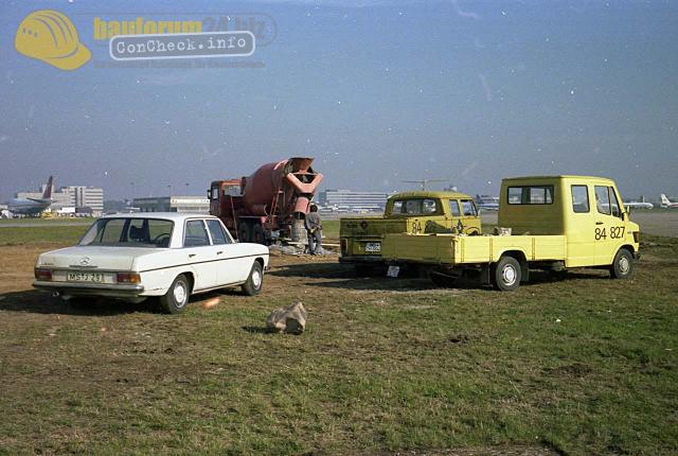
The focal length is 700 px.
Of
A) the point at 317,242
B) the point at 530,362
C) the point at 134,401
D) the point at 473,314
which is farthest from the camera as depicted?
the point at 317,242

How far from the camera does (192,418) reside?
530 centimetres

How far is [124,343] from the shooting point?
8195 millimetres

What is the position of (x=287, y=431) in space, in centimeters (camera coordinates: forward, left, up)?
(504, 37, -147)

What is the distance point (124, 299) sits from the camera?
9.70 m

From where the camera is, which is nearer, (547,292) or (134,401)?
(134,401)

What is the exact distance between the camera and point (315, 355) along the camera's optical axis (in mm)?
7512

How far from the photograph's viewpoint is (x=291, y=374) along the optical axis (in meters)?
6.62

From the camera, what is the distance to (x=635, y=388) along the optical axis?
6.09 m

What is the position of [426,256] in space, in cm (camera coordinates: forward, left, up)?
(1286, -161, -52)

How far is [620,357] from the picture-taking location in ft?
23.9

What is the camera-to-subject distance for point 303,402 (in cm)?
571

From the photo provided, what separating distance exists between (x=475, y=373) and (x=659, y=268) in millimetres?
12451

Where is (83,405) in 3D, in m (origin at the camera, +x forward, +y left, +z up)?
(5.65, 2.07, -1.44)

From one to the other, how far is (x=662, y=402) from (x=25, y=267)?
54.8 feet

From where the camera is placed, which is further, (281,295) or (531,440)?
(281,295)

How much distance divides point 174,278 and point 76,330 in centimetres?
162

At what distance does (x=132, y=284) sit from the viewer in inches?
371

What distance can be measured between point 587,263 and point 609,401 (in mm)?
8925

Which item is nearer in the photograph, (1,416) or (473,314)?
(1,416)

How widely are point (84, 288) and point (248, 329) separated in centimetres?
248

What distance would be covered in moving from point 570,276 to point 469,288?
145 inches

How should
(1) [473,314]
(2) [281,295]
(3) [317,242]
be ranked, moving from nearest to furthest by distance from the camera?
(1) [473,314]
(2) [281,295]
(3) [317,242]
